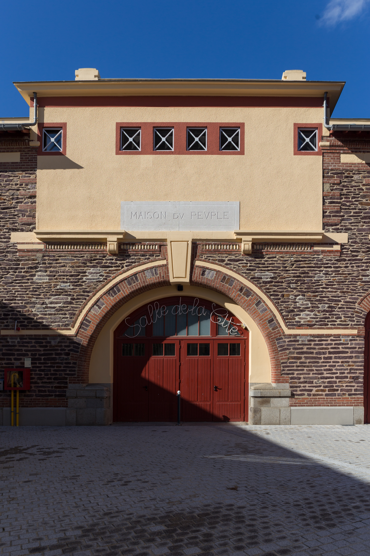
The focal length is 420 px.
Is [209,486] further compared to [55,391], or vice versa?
[55,391]

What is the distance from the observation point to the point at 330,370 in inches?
422

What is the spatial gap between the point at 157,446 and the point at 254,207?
20.6ft

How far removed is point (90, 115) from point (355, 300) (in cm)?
847

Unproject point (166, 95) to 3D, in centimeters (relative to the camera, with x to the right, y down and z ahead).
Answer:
(-48, -485, 1116)

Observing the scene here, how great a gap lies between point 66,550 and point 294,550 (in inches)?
90.9

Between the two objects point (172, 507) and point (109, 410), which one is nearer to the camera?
point (172, 507)

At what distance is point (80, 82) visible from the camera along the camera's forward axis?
1088 cm

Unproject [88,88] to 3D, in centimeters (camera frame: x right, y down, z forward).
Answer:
(-252, -496, 1098)

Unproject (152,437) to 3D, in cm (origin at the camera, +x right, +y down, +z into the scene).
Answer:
(-72, 357, 938)

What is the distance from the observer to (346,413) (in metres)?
10.6

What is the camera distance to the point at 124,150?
1112cm

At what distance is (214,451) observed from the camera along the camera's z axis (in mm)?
8109

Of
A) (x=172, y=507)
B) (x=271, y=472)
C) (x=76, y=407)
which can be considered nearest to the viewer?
(x=172, y=507)

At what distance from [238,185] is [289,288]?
9.81 feet

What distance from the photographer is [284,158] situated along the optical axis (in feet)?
36.3

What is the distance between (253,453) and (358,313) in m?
4.93

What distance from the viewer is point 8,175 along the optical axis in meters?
11.1

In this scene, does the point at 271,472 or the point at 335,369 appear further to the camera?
the point at 335,369

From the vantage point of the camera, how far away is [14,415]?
1070cm

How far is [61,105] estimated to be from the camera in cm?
1117

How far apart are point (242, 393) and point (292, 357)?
1.70 meters

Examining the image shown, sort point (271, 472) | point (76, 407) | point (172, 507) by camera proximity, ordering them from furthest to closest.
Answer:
point (76, 407), point (271, 472), point (172, 507)
